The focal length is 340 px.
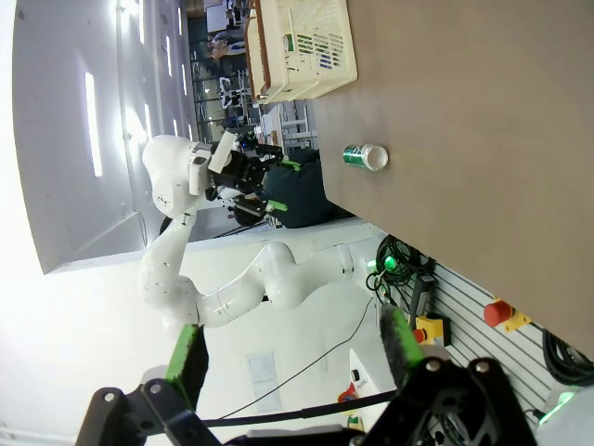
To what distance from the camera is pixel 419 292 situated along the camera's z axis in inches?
30.75

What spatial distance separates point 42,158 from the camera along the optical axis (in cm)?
192.5

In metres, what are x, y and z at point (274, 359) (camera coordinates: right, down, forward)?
(-0.148, 0.860, 2.096)

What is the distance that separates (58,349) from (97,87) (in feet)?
8.635

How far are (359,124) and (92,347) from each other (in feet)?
7.339

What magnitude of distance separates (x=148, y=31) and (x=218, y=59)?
6.186ft

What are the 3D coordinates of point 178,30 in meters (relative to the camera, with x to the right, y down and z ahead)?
(-2.436, -4.109, 5.721)

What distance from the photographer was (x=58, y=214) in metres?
2.174

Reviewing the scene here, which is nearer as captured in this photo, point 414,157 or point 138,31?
point 414,157

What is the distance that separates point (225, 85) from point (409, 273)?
6476 mm

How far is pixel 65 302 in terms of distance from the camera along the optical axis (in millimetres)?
1845

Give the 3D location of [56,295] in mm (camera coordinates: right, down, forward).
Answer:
(-1646, 455, 1827)

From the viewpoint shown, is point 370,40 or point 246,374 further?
point 246,374

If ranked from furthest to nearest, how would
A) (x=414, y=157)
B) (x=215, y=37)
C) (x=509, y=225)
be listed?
(x=215, y=37) → (x=414, y=157) → (x=509, y=225)

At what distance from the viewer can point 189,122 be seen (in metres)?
6.419

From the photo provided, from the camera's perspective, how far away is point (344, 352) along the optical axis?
215.9 cm

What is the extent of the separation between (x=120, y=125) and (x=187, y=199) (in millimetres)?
3714

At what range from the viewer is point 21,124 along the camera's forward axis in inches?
63.79

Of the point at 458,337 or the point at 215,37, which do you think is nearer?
the point at 458,337

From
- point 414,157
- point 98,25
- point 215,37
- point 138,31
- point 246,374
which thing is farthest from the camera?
point 215,37

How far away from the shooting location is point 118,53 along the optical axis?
334.9 cm

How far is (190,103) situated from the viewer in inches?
249.24

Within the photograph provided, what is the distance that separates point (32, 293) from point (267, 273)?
2.010 metres
